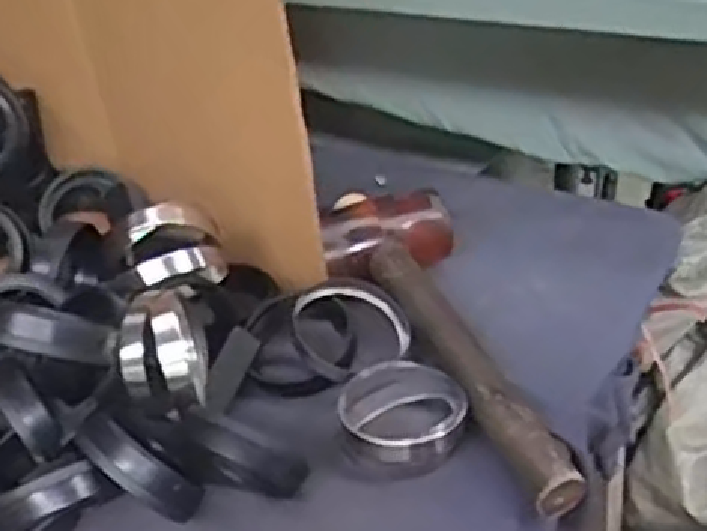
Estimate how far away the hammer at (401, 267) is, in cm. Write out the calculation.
Edge pixels: (338, 199), (586, 483)
Real span parallel to the image plane ≈ 23.2 cm
Span in pixels = √((586 − 338)² + (483 − 199)²) = 377 px
Focal length ≈ 990 px
Depth = focal length × real span ÷ span in pixels = 990 × 23.2 ÷ 377 = 60.9 cm
